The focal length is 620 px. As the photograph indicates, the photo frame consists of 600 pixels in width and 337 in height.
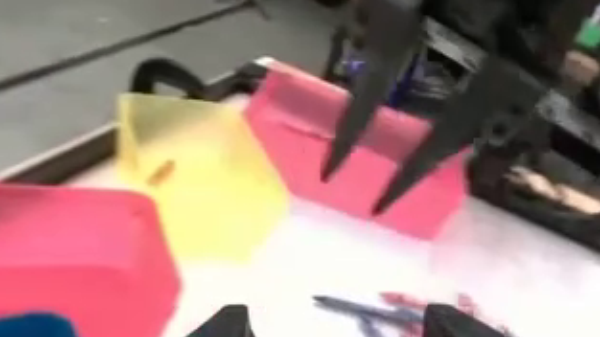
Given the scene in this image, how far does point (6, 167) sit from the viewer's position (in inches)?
74.09

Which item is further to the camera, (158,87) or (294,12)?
(294,12)

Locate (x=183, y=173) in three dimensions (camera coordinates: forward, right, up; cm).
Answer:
(65.0, -12.3, -0.6)

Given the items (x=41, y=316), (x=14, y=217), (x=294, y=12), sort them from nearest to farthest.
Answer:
(x=41, y=316), (x=14, y=217), (x=294, y=12)

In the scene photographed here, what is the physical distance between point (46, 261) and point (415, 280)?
350mm

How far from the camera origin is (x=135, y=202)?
46.9 centimetres

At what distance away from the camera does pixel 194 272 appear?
525 millimetres

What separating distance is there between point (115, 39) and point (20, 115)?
0.974 meters

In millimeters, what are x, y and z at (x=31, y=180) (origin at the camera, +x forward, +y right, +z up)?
(538, -236, -11)

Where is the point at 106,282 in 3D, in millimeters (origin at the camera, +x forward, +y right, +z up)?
(469, -150, -88)

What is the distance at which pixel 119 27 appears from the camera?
3188 mm

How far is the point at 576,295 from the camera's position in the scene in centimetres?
68.7

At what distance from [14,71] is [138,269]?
2.250m

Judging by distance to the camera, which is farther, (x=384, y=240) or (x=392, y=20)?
(x=384, y=240)

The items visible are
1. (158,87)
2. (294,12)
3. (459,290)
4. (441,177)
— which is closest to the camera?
(459,290)

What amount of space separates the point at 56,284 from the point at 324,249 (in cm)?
26.8

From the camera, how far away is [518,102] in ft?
0.950

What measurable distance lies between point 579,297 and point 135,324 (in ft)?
1.675

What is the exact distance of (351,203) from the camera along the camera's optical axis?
686 mm

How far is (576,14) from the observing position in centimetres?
27.6

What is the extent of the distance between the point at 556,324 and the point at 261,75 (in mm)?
498

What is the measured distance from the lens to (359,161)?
66.4 centimetres

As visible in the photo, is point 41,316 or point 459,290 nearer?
point 41,316
